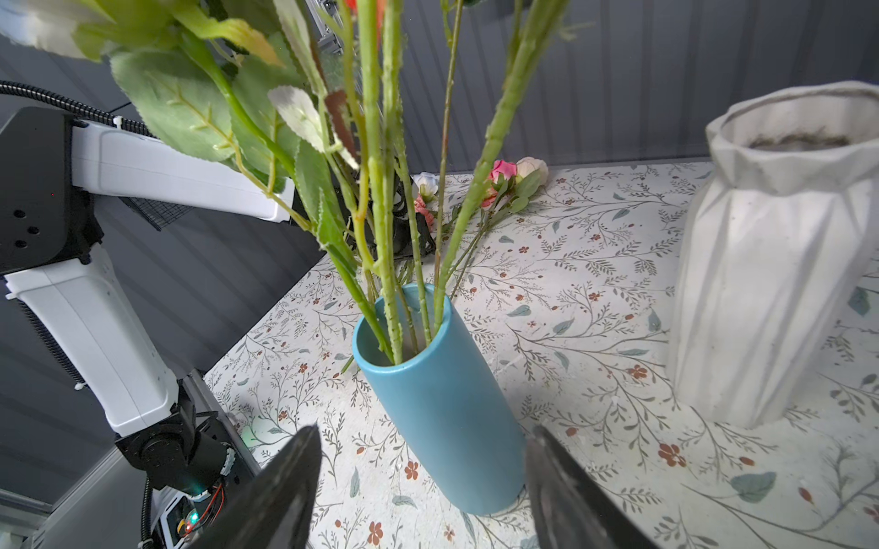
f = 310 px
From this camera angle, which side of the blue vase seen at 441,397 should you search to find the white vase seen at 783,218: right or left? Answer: right
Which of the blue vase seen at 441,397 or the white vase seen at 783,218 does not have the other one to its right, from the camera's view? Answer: the white vase
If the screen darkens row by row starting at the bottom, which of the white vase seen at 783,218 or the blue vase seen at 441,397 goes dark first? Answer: the blue vase
